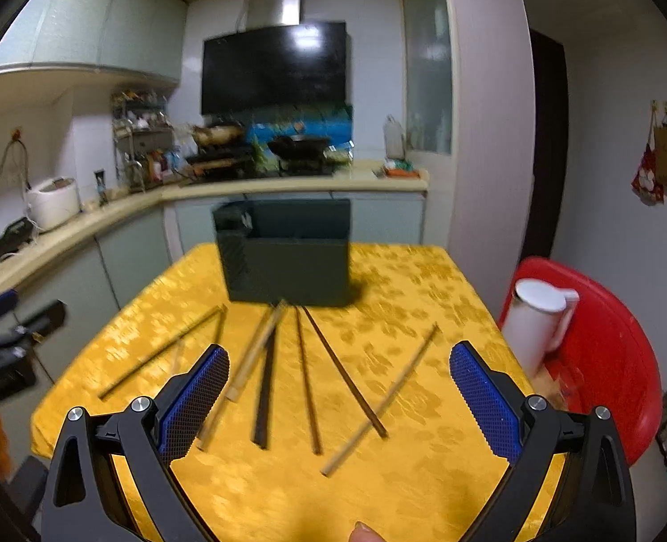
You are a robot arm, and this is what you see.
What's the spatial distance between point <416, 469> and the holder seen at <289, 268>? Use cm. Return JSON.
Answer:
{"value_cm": 31.4}
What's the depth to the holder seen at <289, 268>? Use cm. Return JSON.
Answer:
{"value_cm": 40.5}
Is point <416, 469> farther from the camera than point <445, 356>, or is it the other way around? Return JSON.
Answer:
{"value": "point <445, 356>"}
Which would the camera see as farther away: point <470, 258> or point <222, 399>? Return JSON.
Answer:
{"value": "point <470, 258>"}
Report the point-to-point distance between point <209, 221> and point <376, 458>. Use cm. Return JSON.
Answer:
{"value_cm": 115.5}
